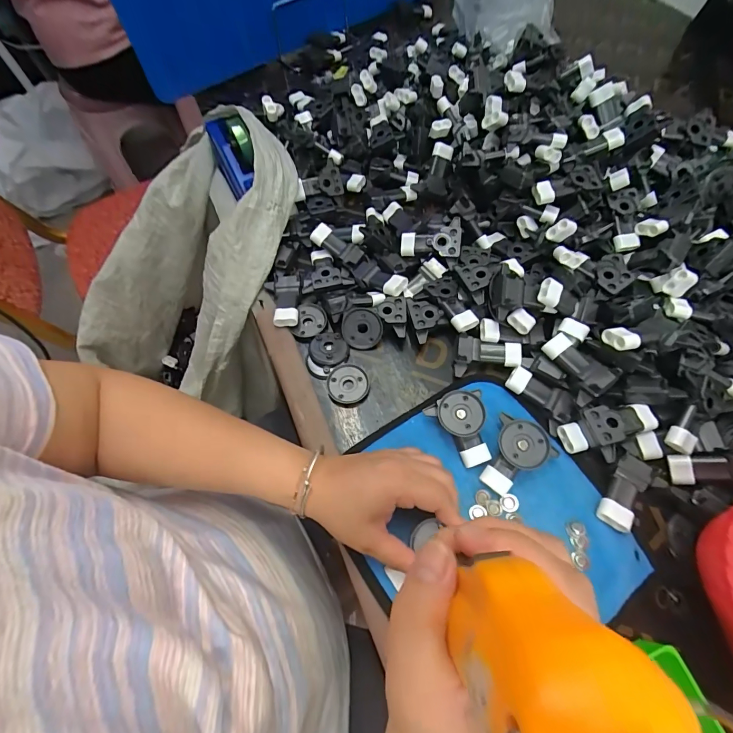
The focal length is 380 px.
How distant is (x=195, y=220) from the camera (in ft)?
1.813

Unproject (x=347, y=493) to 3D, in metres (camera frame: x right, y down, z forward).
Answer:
(-0.014, 0.093, 0.278)

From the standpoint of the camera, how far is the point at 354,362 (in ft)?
1.292

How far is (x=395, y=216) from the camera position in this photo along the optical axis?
47.2 cm

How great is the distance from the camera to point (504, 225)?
0.447m

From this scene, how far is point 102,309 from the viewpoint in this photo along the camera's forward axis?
0.601 metres

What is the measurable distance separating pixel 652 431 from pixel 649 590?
0.424 ft

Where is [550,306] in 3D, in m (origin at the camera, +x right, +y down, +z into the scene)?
(0.180, -0.059, 0.370)

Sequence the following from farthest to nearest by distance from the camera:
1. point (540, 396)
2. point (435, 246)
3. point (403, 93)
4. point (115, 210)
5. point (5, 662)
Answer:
1. point (115, 210)
2. point (403, 93)
3. point (435, 246)
4. point (540, 396)
5. point (5, 662)

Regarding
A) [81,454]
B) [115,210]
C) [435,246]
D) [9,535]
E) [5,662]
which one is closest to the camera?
[5,662]

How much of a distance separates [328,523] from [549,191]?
40.3 cm

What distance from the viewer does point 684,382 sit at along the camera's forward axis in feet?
1.069

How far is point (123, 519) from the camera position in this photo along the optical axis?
23.4 centimetres

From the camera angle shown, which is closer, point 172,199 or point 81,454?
point 81,454

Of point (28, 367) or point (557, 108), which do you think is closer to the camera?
point (28, 367)

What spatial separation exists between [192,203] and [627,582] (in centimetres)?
65.0

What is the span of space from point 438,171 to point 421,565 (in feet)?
1.593

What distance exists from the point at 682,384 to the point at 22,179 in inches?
75.66

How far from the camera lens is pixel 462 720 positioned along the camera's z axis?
0.123m

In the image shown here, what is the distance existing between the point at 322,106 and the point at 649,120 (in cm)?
39.6

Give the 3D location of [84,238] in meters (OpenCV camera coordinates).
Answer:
(-0.656, -0.298, 0.880)

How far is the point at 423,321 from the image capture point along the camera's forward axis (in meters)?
0.390

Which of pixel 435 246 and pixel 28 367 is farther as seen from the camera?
pixel 435 246
